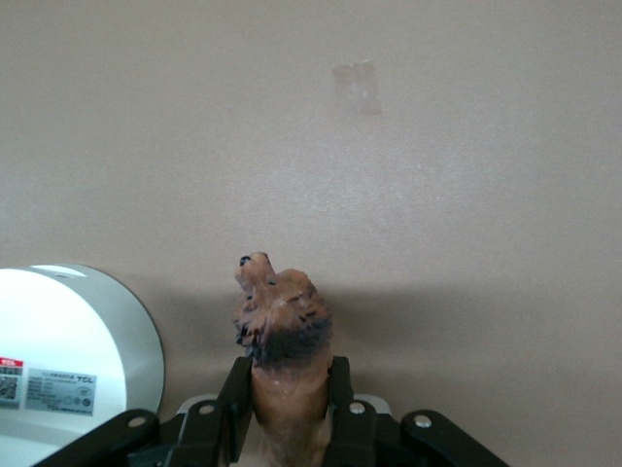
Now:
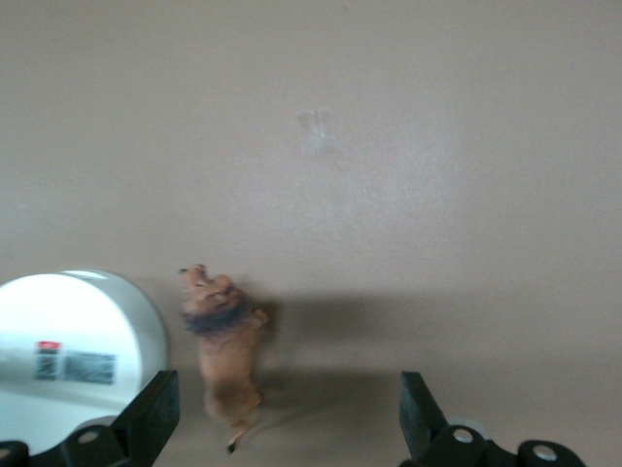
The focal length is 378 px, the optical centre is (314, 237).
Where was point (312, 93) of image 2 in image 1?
[351, 41]
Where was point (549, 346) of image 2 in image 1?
out of view
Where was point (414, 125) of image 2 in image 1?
[483, 80]
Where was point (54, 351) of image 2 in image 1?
[15, 371]
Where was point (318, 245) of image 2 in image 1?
[358, 235]
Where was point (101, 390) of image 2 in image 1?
[76, 422]
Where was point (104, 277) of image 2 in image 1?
[82, 274]
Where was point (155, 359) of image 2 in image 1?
[146, 381]
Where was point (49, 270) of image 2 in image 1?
[15, 265]
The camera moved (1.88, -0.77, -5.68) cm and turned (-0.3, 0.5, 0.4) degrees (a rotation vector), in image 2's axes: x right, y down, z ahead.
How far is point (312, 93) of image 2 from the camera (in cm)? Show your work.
In image 1: (351, 41)
Lens distortion: small
Without the rotation = (351, 41) rotated by (0.3, -0.5, -0.4) degrees = (346, 38)
Parallax in y = 38 - 93 = -55 px
Pixels from centre = 38 - 237 = -199 px
Depth = (focal length · move down - pixels from centre · move ahead) / parallax = (378 · (-0.77) - (-199) · (-5.68)) / (-55) = (-291.06 - 1130.32) / (-55) = -1421.38 / (-55) = 25.8 cm
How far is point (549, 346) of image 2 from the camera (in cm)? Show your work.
In image 1: out of view, so can't triangulate
Estimated depth ≈ 24.5 cm
